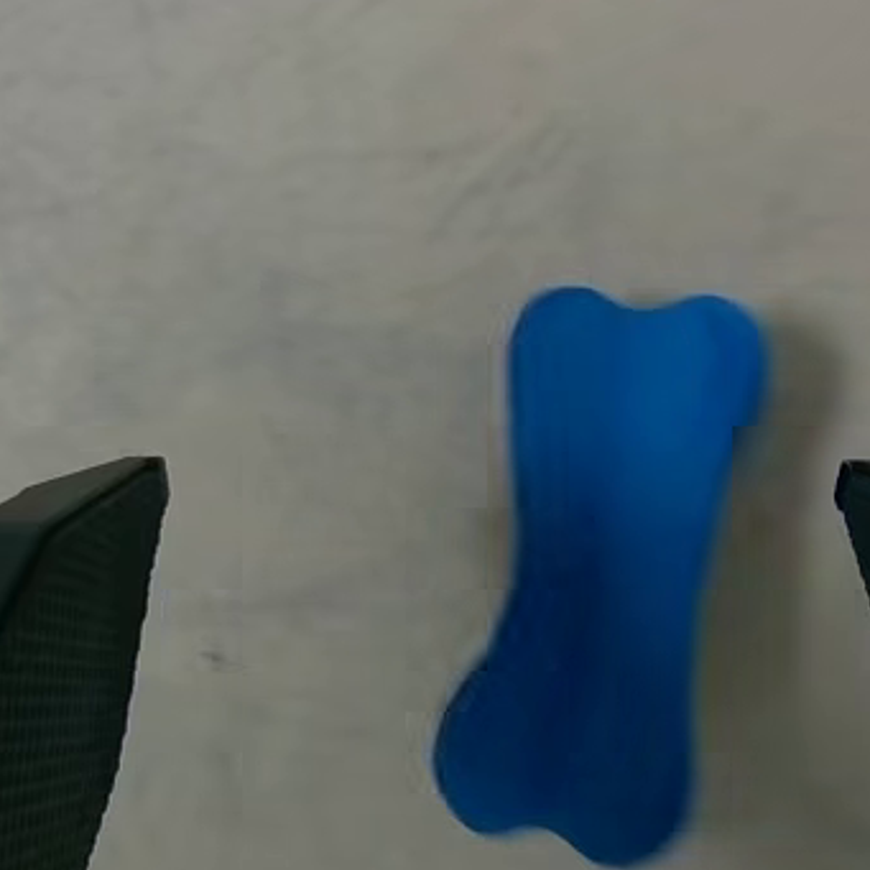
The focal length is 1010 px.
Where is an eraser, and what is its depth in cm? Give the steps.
Position in the image: (605, 567)
Edges: (551, 832), (649, 308)
Span in pixels = sqrt((649 - 551)**2 + (832 - 308)**2) = 533 px
True span ~ 6.8 cm
Depth = focal length * true span / span in pixels = 1010 * 6.8 / 533 = 12.9 cm
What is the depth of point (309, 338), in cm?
16.1
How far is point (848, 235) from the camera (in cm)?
13.9
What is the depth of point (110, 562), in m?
0.086
